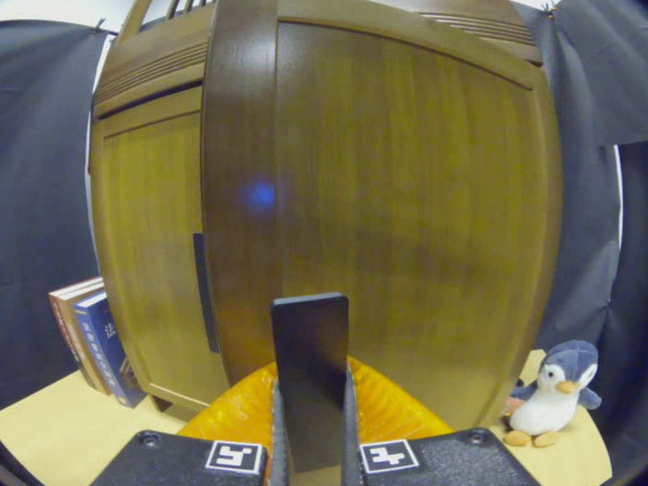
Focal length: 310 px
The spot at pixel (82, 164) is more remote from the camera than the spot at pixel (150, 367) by 0.443 m.
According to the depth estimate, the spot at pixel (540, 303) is 0.242 m from the camera.
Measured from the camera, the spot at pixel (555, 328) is 0.781 m away.
